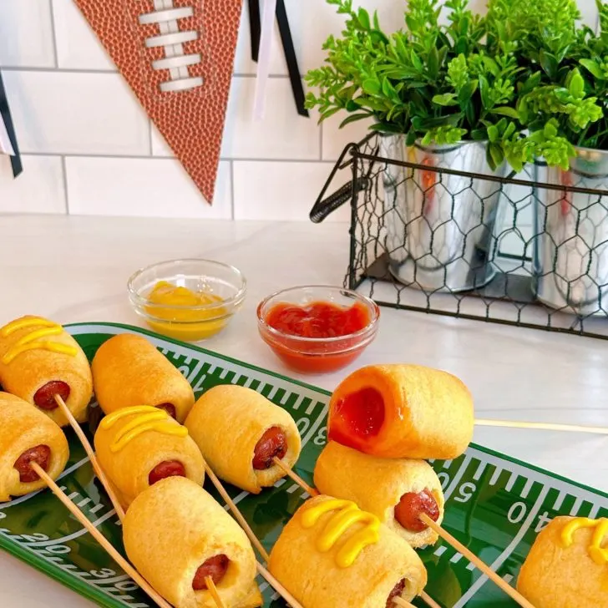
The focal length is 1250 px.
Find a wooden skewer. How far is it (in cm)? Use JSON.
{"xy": [92, 457], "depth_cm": 58.3}
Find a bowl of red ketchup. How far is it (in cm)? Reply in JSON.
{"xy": [317, 326], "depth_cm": 67.1}
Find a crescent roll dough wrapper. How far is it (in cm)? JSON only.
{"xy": [402, 412], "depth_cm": 53.8}
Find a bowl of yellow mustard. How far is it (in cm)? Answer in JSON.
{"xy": [187, 297], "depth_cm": 70.5}
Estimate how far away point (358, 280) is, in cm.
75.4
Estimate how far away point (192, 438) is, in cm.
59.1
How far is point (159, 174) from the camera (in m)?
0.840
